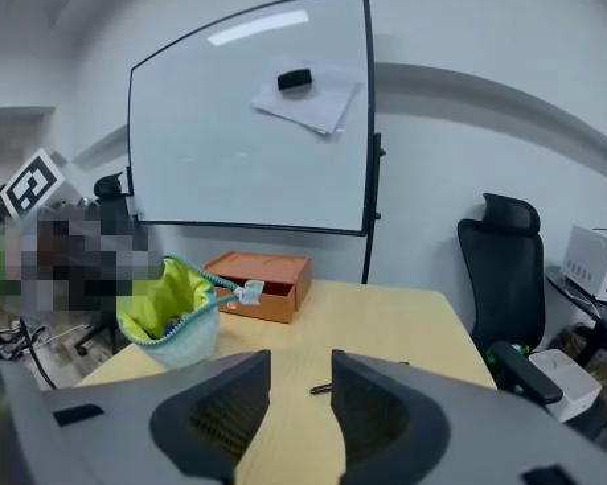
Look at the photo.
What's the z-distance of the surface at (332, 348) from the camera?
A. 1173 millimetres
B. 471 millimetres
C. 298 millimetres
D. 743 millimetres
C. 298 millimetres
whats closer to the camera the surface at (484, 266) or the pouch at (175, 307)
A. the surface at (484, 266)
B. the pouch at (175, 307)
B. the pouch at (175, 307)
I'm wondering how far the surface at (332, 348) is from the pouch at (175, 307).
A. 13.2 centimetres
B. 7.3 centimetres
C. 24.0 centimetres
C. 24.0 centimetres
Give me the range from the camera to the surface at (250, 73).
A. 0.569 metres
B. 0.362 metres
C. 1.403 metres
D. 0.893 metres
A. 0.569 metres
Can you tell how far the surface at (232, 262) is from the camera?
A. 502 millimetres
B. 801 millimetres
A. 502 millimetres
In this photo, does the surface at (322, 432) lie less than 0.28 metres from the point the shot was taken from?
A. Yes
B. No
A. Yes
